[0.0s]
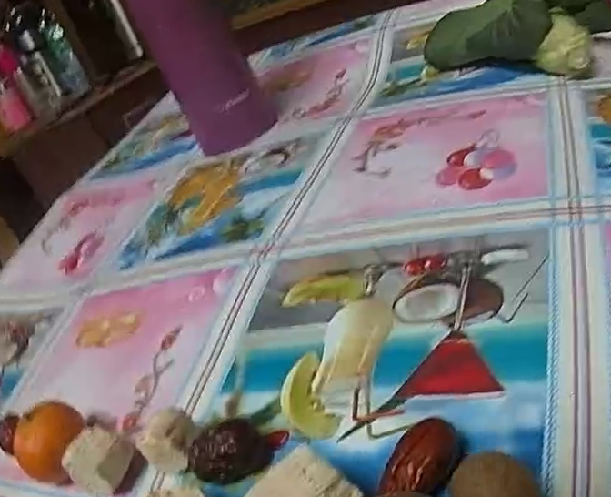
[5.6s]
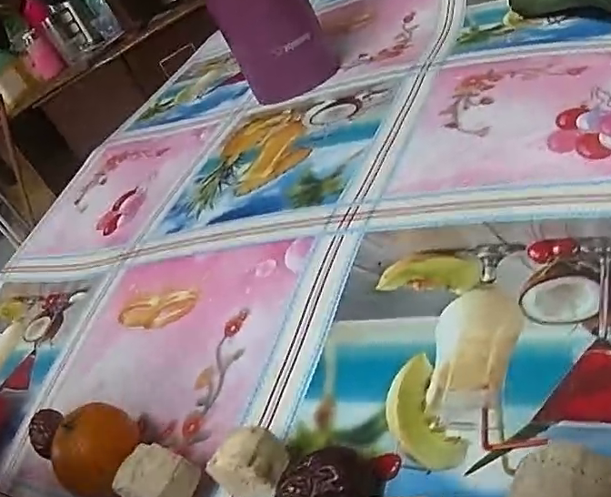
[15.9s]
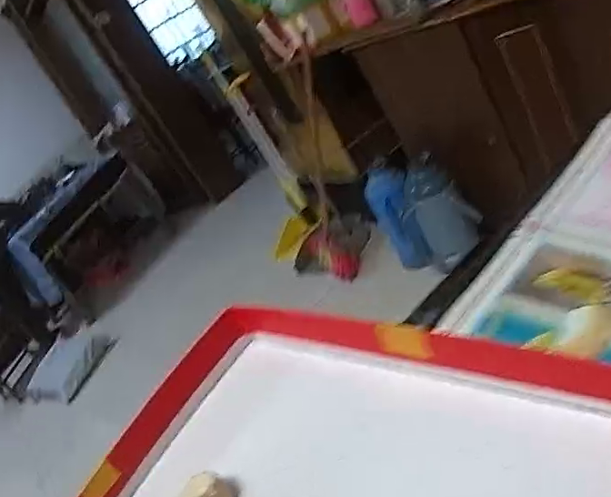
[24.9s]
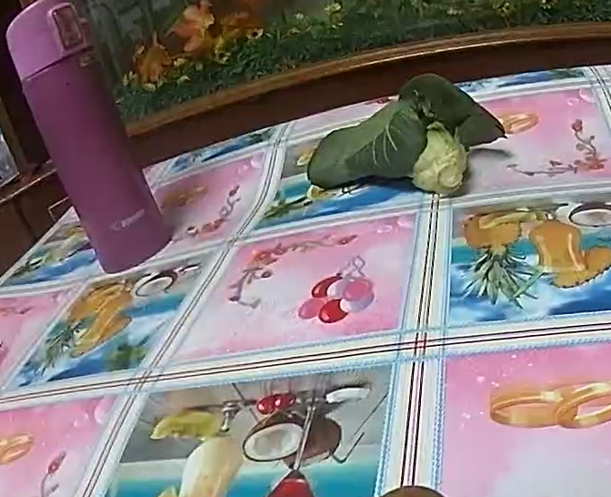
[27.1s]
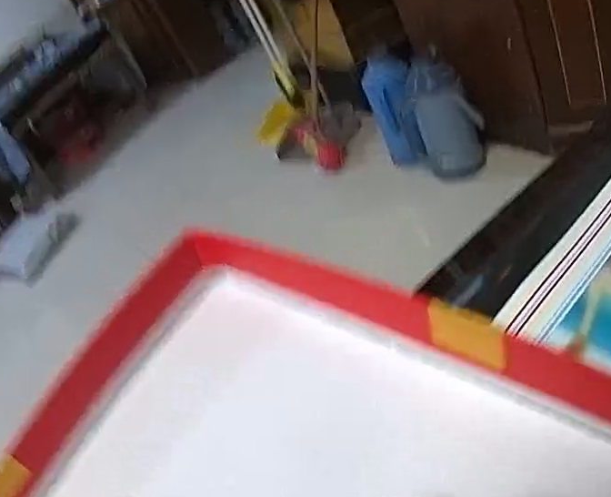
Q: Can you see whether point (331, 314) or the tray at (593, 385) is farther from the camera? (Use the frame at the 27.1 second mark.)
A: point (331, 314)
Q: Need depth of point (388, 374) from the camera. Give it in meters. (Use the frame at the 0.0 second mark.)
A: 0.184 meters
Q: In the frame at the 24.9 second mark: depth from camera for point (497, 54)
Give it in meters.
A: 1.102 meters
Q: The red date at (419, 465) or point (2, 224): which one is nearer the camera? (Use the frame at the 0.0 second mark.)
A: the red date at (419, 465)
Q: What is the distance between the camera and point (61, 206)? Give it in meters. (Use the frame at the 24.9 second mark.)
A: 1.479 meters
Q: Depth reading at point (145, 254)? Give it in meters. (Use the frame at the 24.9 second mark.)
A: 0.440 meters
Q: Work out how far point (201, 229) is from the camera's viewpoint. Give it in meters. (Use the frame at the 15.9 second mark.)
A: 3.550 meters
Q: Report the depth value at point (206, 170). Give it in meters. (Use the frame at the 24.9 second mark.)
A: 0.544 meters
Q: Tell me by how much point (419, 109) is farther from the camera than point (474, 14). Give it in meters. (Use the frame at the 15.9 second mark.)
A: 0.325 meters
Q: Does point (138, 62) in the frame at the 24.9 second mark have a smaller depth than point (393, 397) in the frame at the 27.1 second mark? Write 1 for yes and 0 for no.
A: 0
